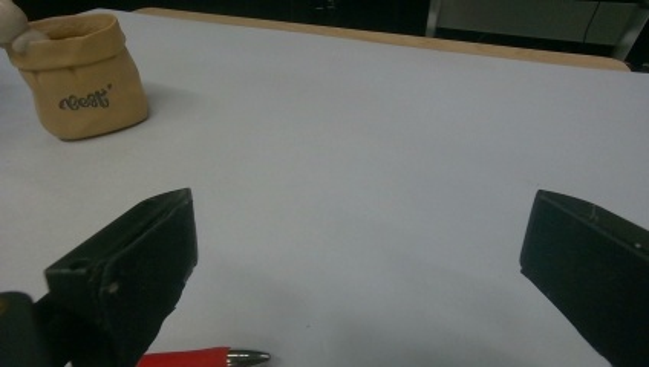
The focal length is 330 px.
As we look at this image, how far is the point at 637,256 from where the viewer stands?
61 mm

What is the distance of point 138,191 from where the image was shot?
0.733 ft

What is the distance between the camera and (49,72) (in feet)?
0.769

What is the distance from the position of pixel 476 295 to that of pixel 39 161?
315 millimetres

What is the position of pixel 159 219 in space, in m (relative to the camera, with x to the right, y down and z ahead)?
(-0.035, 0.008, 0.070)

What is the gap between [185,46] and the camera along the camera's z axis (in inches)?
16.90

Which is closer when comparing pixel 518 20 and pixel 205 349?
pixel 205 349

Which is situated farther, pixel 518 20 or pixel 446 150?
pixel 518 20

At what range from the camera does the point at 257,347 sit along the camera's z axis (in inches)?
5.71

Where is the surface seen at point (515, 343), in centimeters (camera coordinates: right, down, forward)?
(8.2, 6.9, 14.2)

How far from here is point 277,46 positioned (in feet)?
1.355

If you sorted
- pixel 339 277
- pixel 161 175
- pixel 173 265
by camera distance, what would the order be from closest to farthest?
pixel 173 265
pixel 339 277
pixel 161 175

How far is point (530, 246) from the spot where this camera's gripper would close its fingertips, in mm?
53

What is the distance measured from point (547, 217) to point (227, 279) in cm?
14.4

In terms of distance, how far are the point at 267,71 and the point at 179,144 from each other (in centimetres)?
14.3

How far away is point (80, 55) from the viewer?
0.773 ft

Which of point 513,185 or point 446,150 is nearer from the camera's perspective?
point 513,185

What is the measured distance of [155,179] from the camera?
233 mm

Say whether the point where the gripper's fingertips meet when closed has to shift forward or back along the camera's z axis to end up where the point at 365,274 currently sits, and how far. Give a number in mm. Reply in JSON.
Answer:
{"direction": "forward", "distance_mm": 58}

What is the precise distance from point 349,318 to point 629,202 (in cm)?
18.5

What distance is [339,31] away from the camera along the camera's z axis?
1.667 ft

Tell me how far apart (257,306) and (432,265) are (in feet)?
0.297

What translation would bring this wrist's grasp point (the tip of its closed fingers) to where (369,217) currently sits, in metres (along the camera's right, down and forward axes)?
(0.018, 0.014, 0.086)

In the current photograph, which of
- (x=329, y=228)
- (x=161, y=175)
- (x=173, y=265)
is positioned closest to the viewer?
(x=173, y=265)

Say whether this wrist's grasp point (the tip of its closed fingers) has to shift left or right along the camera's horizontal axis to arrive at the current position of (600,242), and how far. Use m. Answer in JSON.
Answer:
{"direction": "right", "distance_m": 0.048}

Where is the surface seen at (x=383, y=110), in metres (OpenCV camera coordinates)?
(0.052, -0.063, 0.289)

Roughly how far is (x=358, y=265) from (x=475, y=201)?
0.087m
